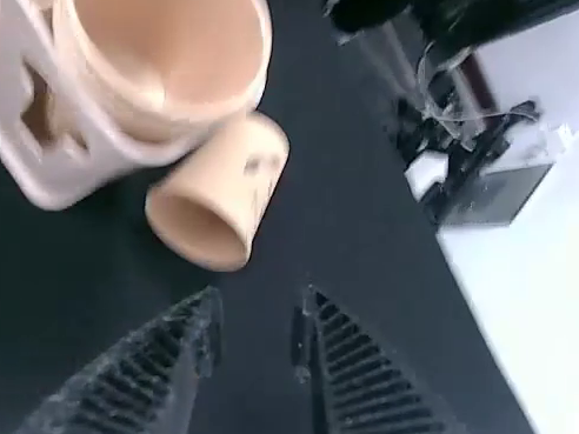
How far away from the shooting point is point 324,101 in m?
0.449

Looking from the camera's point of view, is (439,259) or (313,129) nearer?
(313,129)

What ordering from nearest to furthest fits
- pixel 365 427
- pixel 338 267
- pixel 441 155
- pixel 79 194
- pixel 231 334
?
pixel 365 427 < pixel 79 194 < pixel 231 334 < pixel 338 267 < pixel 441 155

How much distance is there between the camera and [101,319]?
32.1 centimetres

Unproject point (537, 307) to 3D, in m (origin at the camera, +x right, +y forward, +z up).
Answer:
(0.374, 0.835, -0.137)

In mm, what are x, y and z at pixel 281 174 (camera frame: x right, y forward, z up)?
(-6, 414, 33)

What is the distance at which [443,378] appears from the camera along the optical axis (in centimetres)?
50.2

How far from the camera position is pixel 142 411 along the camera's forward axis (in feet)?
0.298

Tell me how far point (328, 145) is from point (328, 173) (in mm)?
24

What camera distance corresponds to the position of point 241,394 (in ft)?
1.223

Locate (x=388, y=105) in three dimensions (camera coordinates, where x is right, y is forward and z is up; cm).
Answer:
(27.8, 151.7, 31.3)

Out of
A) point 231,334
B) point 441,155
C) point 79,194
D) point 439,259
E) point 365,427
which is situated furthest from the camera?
point 441,155

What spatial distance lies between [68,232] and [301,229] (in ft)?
0.579

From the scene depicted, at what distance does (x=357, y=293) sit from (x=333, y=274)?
2.9 cm

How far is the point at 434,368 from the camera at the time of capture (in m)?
0.496

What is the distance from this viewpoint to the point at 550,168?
1116 mm

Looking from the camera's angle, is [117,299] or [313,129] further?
[313,129]

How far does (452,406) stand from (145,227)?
340 mm

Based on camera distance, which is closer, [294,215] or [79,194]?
[79,194]

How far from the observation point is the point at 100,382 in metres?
0.096

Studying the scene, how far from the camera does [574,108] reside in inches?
49.35

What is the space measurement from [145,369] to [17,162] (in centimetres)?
23.4

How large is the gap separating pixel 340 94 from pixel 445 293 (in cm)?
21.2
